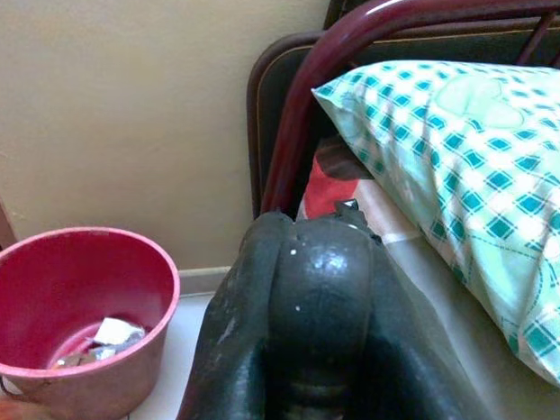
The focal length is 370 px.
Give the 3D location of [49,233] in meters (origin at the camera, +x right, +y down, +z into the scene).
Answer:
(-0.405, 0.042, 0.652)

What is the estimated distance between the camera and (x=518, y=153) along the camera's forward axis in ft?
0.995

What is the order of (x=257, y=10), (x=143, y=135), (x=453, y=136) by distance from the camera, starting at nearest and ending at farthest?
1. (x=453, y=136)
2. (x=257, y=10)
3. (x=143, y=135)

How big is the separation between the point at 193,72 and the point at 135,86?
0.091m

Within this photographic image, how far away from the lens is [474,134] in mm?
324

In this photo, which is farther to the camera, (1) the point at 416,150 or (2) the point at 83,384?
(2) the point at 83,384

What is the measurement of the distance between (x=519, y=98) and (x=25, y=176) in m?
0.724

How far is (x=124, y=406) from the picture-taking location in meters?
0.693

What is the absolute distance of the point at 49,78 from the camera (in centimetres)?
53.3

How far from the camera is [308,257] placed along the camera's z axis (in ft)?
0.198

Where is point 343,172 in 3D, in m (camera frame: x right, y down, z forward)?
(0.079, -0.047, 0.462)

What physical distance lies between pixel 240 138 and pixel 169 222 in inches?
9.34

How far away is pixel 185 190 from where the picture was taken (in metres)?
0.713

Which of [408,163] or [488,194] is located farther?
[408,163]

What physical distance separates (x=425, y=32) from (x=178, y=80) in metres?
0.369

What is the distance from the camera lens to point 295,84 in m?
0.500

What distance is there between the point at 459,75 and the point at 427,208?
168 millimetres

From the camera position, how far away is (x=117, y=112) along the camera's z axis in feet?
1.918

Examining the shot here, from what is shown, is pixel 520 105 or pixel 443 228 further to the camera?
pixel 520 105

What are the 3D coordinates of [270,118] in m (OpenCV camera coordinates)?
(-0.015, -0.148, 0.597)

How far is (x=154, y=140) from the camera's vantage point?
63.0 cm

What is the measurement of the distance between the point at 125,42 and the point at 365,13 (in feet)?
1.099

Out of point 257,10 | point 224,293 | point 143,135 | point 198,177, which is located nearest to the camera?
point 224,293
